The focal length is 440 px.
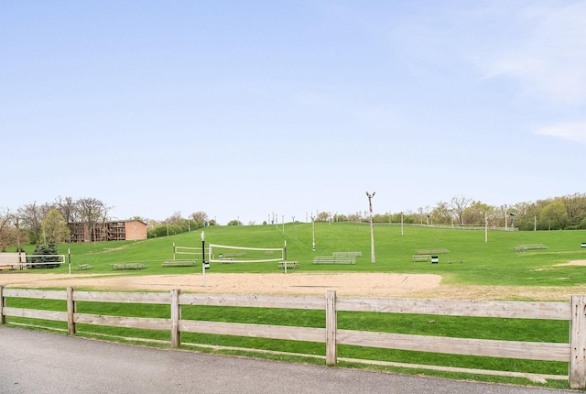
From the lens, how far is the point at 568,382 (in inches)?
250

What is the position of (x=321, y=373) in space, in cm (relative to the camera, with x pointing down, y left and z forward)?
(282, -46, 699)

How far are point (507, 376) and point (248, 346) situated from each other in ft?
21.5

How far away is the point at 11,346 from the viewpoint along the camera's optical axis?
9.84m

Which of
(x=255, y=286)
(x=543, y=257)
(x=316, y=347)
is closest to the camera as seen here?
(x=316, y=347)

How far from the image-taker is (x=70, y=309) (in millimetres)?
10828

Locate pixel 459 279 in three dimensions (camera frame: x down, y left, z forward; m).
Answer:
(4.19, -8.40, 22.06)

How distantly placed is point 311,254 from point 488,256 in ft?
68.9

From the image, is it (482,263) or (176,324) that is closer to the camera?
(176,324)

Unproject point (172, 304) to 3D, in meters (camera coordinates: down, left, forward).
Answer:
(2.18, 2.44, 8.83)

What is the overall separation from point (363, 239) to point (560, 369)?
66.4 meters

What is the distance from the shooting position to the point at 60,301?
19.4 metres

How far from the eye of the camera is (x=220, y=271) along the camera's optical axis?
33.3 metres

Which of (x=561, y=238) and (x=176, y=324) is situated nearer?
(x=176, y=324)

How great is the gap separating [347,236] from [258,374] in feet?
239

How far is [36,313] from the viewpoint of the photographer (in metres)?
11.4

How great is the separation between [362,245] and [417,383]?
205ft

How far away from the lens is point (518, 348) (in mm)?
6371

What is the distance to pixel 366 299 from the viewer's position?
7.23 meters

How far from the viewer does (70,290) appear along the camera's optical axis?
35.0 feet

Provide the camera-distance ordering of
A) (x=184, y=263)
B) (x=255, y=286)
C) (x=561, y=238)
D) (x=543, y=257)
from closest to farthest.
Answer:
(x=255, y=286)
(x=543, y=257)
(x=184, y=263)
(x=561, y=238)

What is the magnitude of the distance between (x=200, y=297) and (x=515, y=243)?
66.8 m

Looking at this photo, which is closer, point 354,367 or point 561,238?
point 354,367
